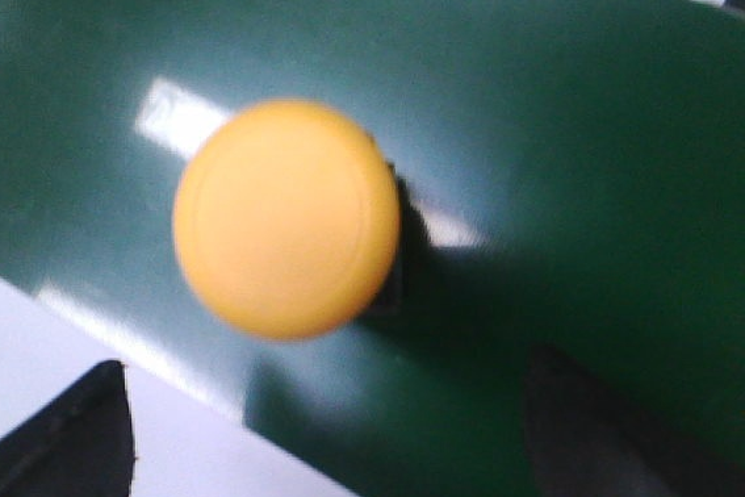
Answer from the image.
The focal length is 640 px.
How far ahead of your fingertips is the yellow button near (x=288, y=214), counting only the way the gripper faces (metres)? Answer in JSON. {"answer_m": 0.009}
